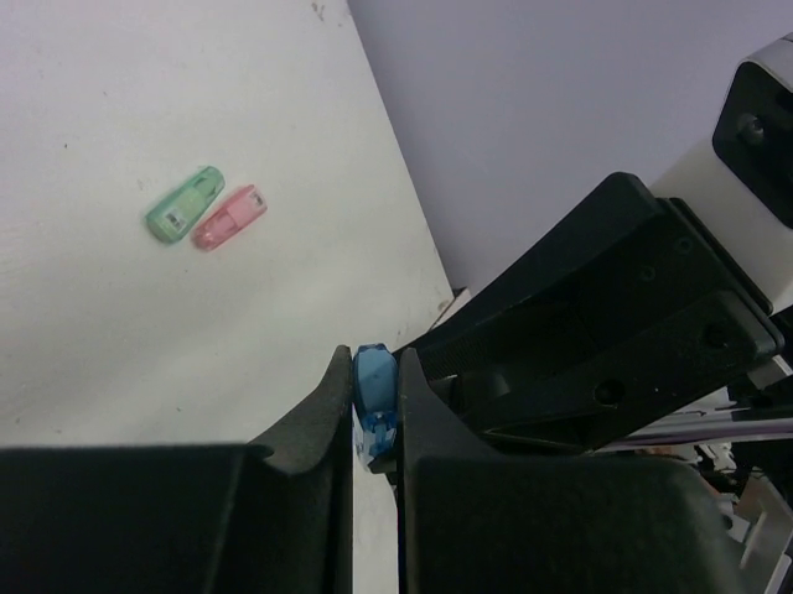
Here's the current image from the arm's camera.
The direct distance between the green capsule at (184, 204) and the blue capsule at (374, 394) works out to 27.8 cm.
Depth-wise, of the pink capsule at (229, 217) and the blue capsule at (374, 394), the nearer is the blue capsule.
